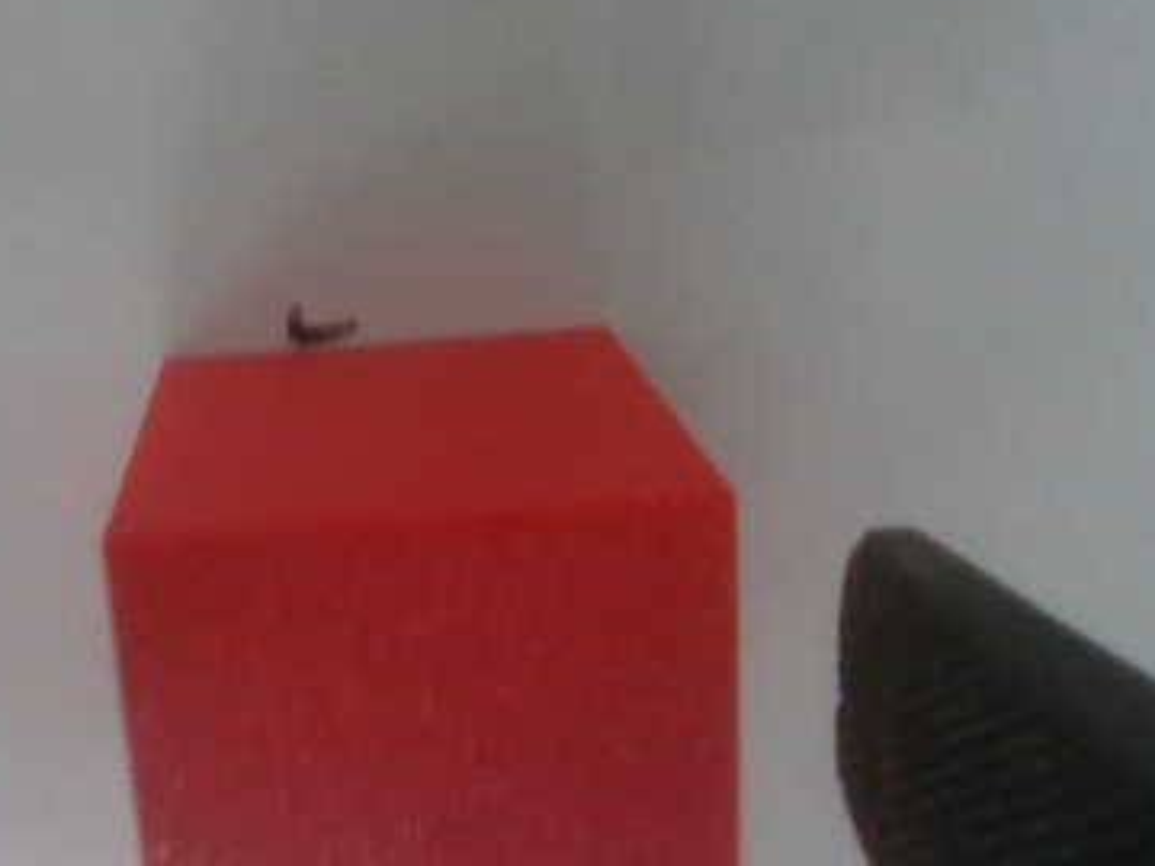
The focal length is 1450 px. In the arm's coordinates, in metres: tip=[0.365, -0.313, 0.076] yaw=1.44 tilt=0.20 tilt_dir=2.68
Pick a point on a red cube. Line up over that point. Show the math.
Red cube: at (421, 594)
Spot straight below the gripper: (430, 644)
Gap right in the picture ≈ -0.001 m
Gap up in the picture ≈ 0.007 m
Picture right, in the arm's axes = (cos(yaw), sin(yaw)) = (cos(1.44), sin(1.44)) = (0.130, 0.991)
Picture up, in the arm's axes = (-sin(yaw), cos(yaw)) = (-0.991, 0.130)
Move = gap right × picture right + gap up × picture up = -0.001 × (0.130, 0.991) + 0.007 × (-0.991, 0.130) = (-0.007, 0.000) m
Target = tip + move = (0.365, -0.313) + (-0.007, 0.000) = (0.358, -0.313) m
Distance to move = √((-0.007)² + 0.000²) = 0.007 m
Lined up to begin with (within 0.02 m)? 0.007 < 0.02, so yes
